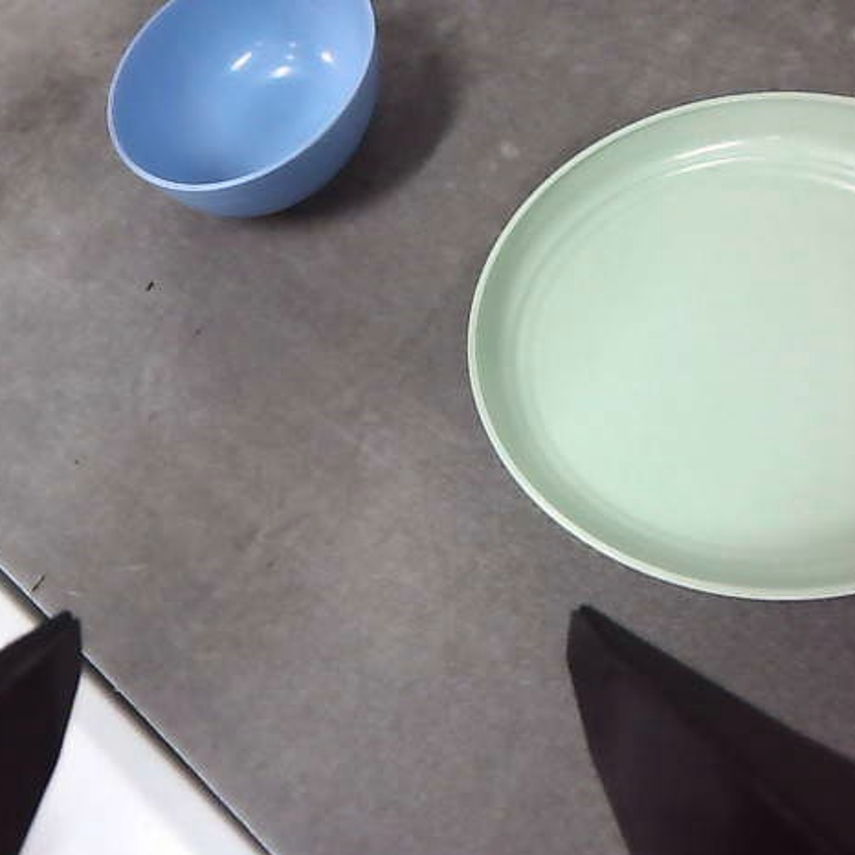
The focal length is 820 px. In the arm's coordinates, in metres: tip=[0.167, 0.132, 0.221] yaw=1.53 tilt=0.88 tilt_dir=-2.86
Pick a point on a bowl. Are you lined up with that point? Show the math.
Bowl: pixel (244, 94)
Where the gripper would land, going straight down: (524, 757)
Gap right in the image: about -0.114 m
Gap up in the image: about 0.338 m
Image right, in the arm's axes = (cos(yaw), sin(yaw)) = (cos(1.53), sin(1.53)) = (0.041, 0.999)
Image up, in the arm's axes = (-sin(yaw), cos(yaw)) = (-0.999, 0.041)
Move = gap right * image right + gap up * image up = -0.114 * (0.041, 0.999) + 0.338 * (-0.999, 0.041) = (-0.342, -0.100) m
Target = tip + move = (0.167, 0.132) + (-0.342, -0.100) = (-0.175, 0.032) m
Distance to move = sqrt((-0.342)^2 + (-0.100)^2) = 0.356 m
Lined up (within 0.02 m)? 0.356 >= 0.02, so no
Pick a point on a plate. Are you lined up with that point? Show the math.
Plate: pixel (698, 340)
Where the gripper would land, going straight down: (524, 757)
Gap right in the image: about 0.082 m
Gap up in the image: about 0.149 m
Image right, in the arm's axes = (cos(yaw), sin(yaw)) = (cos(1.53), sin(1.53)) = (0.041, 0.999)
Image up, in the arm's axes = (-sin(yaw), cos(yaw)) = (-0.999, 0.041)
Move = gap right * image right + gap up * image up = 0.082 * (0.041, 0.999) + 0.149 * (-0.999, 0.041) = (-0.145, 0.088) m
Target = tip + move = (0.167, 0.132) + (-0.145, 0.088) = (0.022, 0.220) m
Distance to move = sqrt((-0.145)^2 + 0.088^2) = 0.170 m
Lined up (within 0.02 m)? 0.170 >= 0.02, so no
